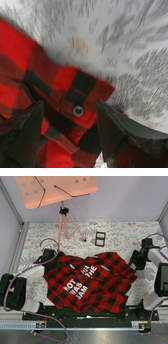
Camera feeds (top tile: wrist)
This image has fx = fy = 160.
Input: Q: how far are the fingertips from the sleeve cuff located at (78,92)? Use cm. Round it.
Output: ~2 centimetres.
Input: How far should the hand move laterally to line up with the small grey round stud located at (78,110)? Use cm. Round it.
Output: Right by 1 centimetre.
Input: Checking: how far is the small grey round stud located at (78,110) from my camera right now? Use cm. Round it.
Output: ~17 centimetres.
